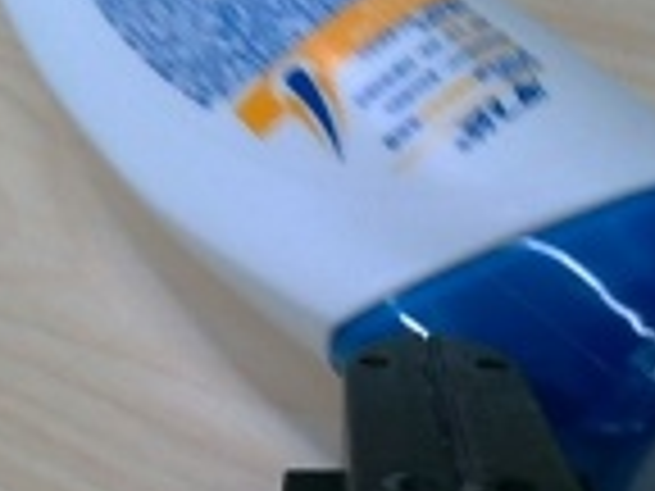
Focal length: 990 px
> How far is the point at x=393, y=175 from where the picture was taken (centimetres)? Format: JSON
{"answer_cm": 12.8}
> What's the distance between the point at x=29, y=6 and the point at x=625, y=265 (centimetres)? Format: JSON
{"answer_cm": 10.5}
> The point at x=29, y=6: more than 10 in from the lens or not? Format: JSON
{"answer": false}
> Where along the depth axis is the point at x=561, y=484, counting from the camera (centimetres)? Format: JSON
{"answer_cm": 7.5}
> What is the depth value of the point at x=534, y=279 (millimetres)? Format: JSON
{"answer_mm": 110}
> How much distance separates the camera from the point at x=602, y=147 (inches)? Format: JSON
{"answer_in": 4.9}
